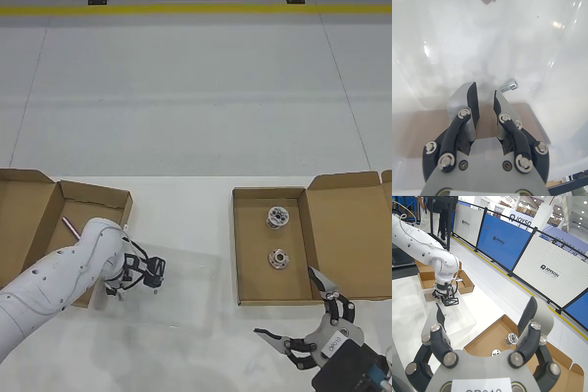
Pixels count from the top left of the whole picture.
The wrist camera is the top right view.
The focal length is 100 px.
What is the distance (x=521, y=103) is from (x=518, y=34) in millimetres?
105

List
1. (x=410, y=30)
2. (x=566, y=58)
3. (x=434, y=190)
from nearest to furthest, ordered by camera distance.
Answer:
(x=434, y=190) < (x=410, y=30) < (x=566, y=58)

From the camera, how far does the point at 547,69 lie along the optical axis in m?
0.137

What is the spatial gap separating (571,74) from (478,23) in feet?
0.497

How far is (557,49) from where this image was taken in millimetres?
118

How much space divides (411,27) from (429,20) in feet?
0.055

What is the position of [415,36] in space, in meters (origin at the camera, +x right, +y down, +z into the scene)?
(-0.063, -0.052, 0.077)

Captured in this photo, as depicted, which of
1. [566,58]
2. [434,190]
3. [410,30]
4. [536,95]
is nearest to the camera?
[434,190]

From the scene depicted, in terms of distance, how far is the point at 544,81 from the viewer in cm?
15.1

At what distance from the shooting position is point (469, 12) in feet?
0.249

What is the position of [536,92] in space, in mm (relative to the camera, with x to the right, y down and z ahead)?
(72, -8, 165)

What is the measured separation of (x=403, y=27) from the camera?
0.232 feet

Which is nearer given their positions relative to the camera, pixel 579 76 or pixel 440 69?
pixel 440 69

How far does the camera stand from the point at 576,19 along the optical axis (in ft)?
0.322

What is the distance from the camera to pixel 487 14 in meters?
0.080

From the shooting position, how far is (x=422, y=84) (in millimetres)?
110

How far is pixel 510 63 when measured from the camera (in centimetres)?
11.6

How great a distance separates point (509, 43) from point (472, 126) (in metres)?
0.087

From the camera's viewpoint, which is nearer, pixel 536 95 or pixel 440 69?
pixel 440 69

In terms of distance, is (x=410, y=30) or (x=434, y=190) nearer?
(x=434, y=190)

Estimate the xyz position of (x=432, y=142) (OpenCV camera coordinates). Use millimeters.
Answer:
(-42, 33, 72)

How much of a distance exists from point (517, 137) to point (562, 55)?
0.116 m

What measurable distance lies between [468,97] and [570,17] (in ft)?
0.421
